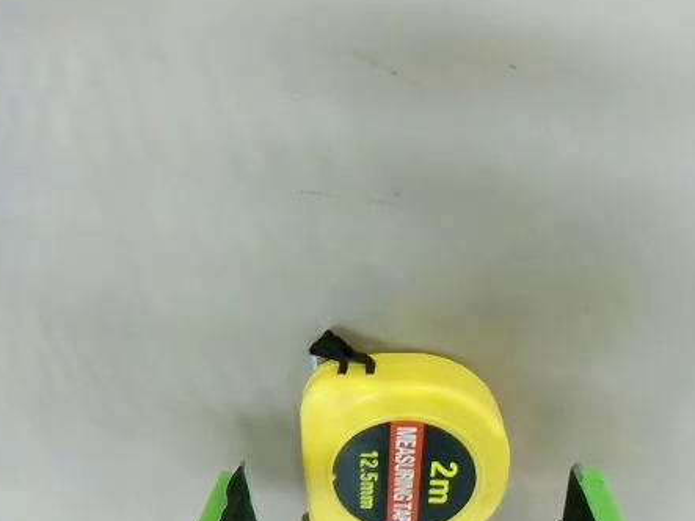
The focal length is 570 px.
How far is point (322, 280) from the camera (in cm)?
15.4
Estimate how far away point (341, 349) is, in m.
0.151
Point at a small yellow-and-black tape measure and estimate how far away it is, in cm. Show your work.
Location: (403, 469)
Edge pixels: (303, 440), (507, 440)
Span in pixels = 507 - 303 = 204 px
Real span ~ 5.4 cm
Distance = focal length * real span / span in pixels = 570 * 5.4 / 204 = 15.1 cm
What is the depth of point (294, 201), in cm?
14.6
